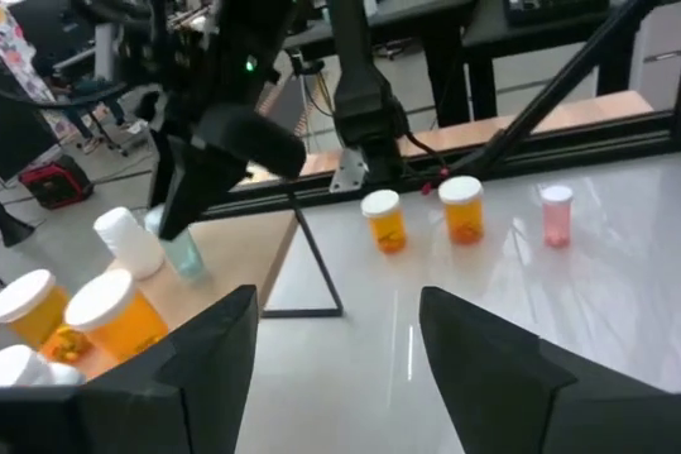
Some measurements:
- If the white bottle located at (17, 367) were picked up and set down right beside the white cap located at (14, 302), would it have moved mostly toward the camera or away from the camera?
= away from the camera
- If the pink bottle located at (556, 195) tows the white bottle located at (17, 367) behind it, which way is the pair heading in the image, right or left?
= right
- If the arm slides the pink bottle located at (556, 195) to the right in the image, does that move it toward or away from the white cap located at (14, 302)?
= away from
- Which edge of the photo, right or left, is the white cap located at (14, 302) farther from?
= right
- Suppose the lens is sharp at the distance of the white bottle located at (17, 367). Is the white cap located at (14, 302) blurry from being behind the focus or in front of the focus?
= behind the focus
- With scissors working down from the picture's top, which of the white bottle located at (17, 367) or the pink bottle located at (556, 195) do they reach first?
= the pink bottle
